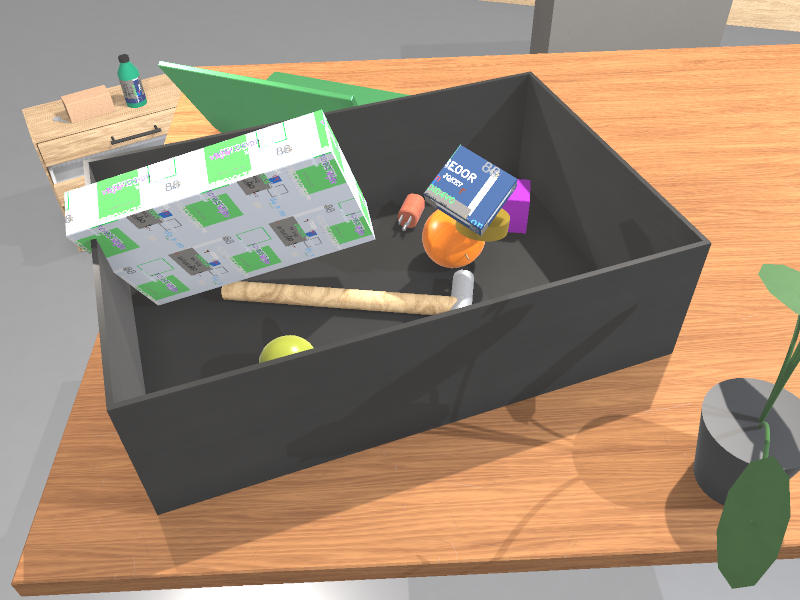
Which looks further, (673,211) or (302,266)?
(302,266)

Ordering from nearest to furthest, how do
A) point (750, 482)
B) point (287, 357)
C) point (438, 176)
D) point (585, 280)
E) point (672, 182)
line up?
point (750, 482) → point (287, 357) → point (585, 280) → point (438, 176) → point (672, 182)

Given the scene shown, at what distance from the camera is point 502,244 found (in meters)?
1.016

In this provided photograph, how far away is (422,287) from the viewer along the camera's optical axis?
957mm

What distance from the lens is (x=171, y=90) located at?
2295mm

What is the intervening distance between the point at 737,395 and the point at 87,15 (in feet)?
12.707

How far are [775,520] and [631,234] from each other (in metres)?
0.421

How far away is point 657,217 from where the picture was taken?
0.820 metres

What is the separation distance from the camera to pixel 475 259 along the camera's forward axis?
39.17 inches

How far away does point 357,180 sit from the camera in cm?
103.7

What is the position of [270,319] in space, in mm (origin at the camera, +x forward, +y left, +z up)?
(921, 162, -24)

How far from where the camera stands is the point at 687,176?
1.128 meters

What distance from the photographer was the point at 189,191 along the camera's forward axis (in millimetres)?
752

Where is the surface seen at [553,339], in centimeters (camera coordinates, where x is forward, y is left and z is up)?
(76.9, -16.0, -4.1)

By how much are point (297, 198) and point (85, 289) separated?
5.544 ft

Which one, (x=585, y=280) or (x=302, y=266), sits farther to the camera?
(x=302, y=266)

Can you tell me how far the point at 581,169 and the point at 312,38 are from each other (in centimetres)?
281.5

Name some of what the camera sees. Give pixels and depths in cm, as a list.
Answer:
- box [224,211]: 78.6 cm
- hammer [355,296]: 91.3 cm
